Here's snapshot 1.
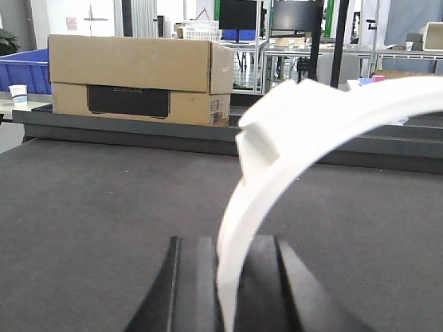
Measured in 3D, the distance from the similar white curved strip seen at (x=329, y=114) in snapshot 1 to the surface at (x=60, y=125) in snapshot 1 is 44.7 in.
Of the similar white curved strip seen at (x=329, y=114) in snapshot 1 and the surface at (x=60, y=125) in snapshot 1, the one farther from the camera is the surface at (x=60, y=125) in snapshot 1.
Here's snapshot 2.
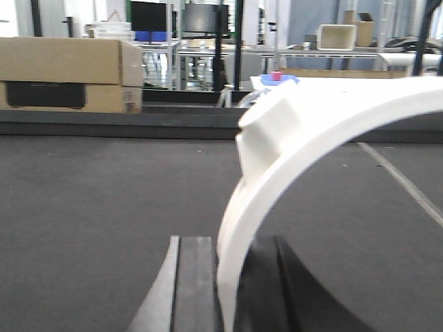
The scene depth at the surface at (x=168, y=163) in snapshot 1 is 38.5 in.
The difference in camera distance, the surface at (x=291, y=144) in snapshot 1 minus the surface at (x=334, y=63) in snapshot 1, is -68.9 in.
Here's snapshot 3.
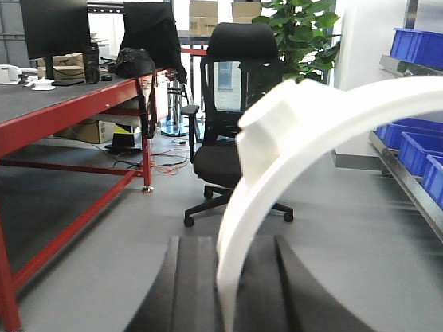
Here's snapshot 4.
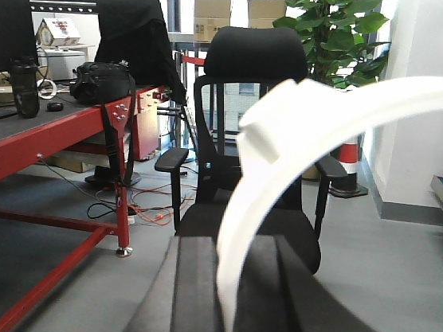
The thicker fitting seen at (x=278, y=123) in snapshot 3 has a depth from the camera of 3.4 in.
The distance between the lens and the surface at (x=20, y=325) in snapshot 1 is 19.0 in.
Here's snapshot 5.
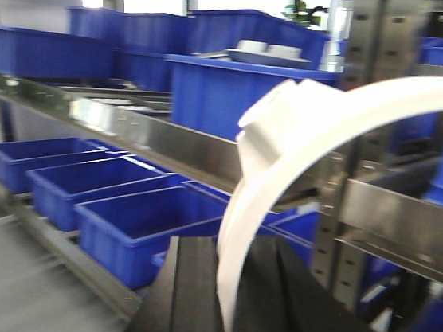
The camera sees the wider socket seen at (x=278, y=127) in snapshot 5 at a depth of 3.7 in.
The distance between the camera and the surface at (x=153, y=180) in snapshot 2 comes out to 35.8 in.
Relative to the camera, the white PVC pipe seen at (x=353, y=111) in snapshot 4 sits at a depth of 3.1 in.
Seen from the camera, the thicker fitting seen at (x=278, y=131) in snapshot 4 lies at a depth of 3.6 in.
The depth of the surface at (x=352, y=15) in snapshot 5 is 26.4 in.
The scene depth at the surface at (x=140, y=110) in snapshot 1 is 42.3 in.
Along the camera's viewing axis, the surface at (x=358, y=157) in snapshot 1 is 37.6 in out.
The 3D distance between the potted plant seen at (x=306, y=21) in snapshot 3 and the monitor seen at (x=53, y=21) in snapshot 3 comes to 79.6 in.
